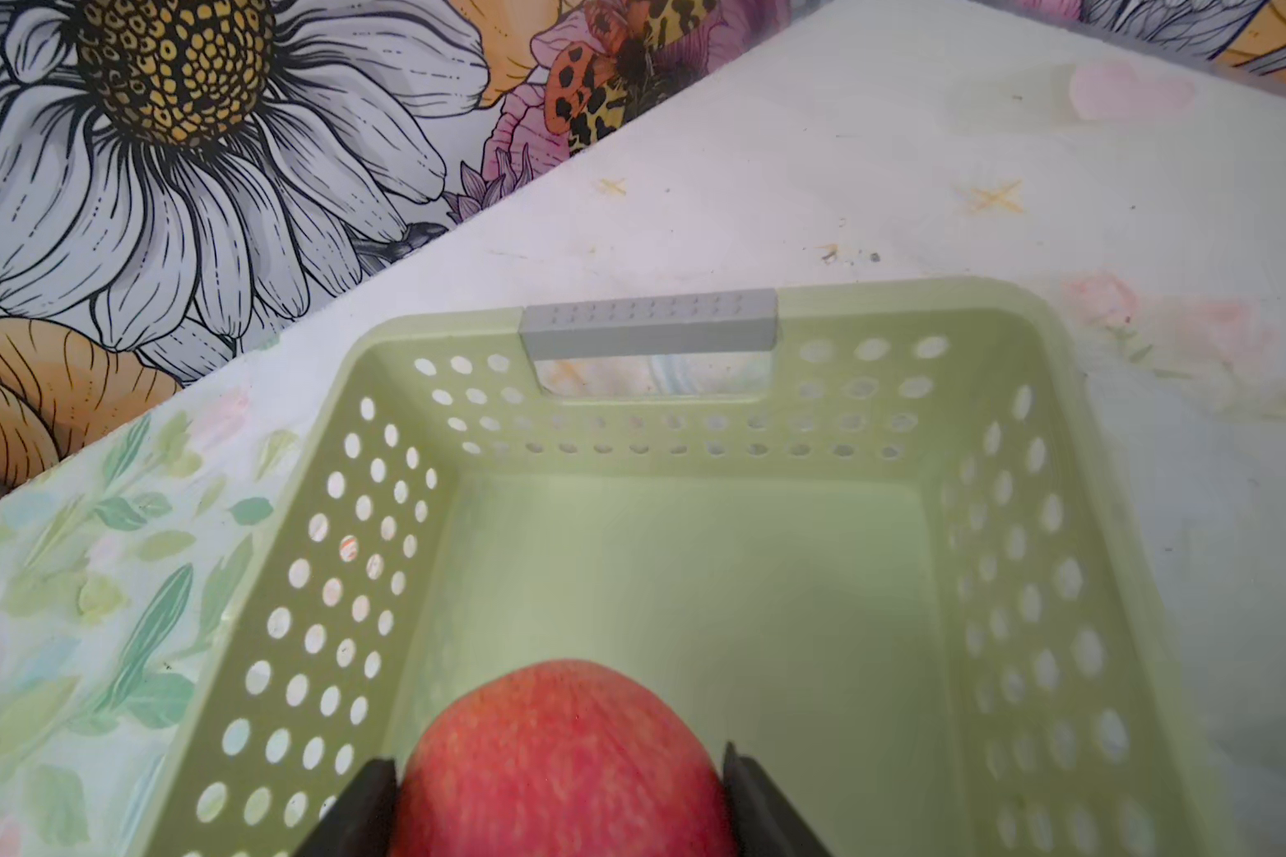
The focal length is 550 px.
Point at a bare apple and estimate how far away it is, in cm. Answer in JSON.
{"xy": [560, 804], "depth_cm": 7.3}
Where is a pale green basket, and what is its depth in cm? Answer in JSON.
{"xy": [334, 601], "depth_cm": 19.1}
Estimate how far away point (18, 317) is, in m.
0.32
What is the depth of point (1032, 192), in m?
0.26
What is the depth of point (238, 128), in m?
0.31
